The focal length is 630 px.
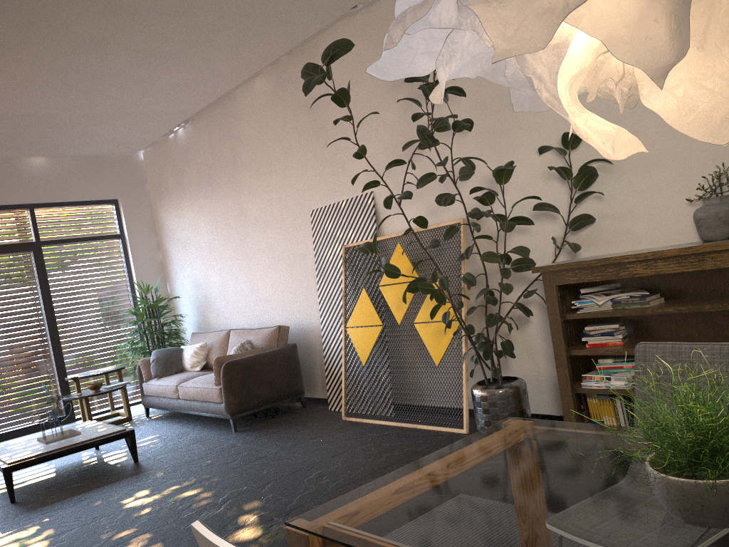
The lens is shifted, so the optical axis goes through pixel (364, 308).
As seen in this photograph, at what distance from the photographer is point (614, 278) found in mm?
3660

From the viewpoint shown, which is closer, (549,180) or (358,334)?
(549,180)

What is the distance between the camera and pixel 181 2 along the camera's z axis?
14.7ft

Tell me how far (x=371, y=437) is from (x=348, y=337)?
44.5 inches

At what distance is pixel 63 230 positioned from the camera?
27.9 feet

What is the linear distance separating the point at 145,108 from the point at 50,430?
167 inches

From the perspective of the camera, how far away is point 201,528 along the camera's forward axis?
1.15 metres

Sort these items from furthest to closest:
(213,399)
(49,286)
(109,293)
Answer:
(109,293), (49,286), (213,399)

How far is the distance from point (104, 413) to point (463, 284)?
5981 millimetres

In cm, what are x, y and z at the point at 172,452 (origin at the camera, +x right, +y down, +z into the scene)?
(-173, 130, 570)

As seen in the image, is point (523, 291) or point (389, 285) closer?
point (523, 291)

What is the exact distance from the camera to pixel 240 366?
6.13 meters

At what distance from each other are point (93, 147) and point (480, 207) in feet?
17.9

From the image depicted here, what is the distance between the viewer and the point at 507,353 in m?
4.23

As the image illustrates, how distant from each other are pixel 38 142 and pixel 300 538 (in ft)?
23.5

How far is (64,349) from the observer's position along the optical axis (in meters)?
8.42

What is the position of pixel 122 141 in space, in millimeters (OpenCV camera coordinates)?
(-3017, -2081, 7868)

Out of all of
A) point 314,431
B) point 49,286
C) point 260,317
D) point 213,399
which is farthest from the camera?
point 49,286

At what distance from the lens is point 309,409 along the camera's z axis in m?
6.55

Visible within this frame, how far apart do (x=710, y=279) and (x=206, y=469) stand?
378 cm

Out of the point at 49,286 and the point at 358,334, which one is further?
the point at 49,286

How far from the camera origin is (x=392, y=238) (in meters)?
5.48

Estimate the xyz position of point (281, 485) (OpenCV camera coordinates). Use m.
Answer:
(-0.56, 1.19, 4.24)
